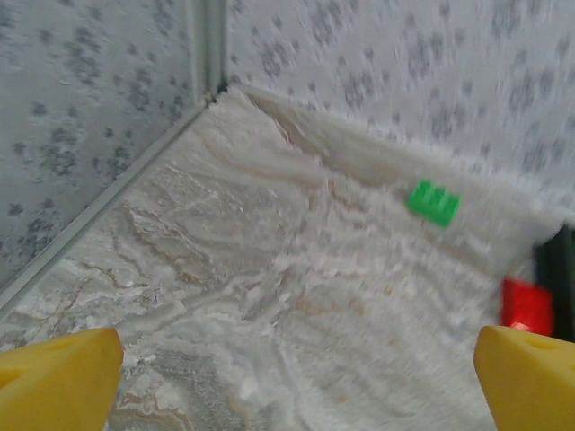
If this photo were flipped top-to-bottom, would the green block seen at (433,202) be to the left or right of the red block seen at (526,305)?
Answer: Left
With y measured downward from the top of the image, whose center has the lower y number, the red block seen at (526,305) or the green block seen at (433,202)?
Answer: The green block
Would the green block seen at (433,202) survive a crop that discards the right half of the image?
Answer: No
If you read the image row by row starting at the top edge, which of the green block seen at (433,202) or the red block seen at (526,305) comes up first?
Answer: The green block
